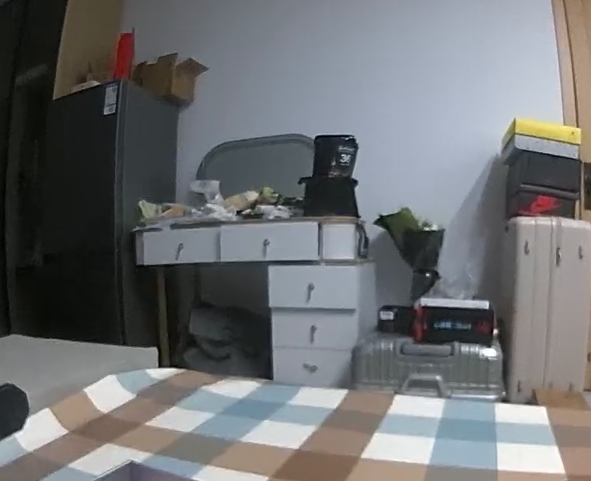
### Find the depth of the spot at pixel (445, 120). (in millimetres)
About 2043 mm.

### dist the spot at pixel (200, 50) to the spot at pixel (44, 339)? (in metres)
Around 2.069 m.

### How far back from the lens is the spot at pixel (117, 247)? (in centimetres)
The camera is 198.8 cm from the spot at pixel (117, 247).

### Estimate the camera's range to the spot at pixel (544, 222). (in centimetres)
Estimated at 143.8 cm.

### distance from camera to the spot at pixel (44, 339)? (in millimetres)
789 mm or so.

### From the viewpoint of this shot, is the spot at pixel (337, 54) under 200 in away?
yep

